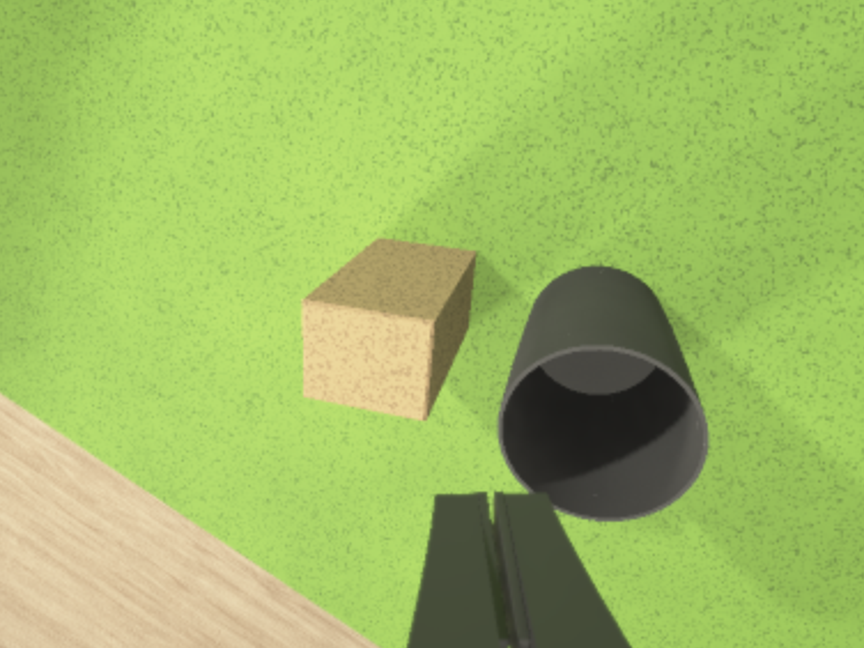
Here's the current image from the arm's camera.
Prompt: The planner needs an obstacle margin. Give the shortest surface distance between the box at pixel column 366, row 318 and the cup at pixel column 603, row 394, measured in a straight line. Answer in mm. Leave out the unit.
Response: 18

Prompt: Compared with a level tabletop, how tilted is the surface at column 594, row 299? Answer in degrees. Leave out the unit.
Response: 88

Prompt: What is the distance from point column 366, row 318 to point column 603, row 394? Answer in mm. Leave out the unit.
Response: 95

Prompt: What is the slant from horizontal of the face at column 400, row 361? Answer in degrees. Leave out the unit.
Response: 0

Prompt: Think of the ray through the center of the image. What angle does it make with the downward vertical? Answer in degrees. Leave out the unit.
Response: 26

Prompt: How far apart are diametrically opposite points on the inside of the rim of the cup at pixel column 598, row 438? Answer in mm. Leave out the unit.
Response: 45

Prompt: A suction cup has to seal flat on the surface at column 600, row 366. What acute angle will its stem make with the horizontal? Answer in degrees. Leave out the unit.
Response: 90

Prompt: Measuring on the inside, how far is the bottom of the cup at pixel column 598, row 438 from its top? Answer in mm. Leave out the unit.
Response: 61

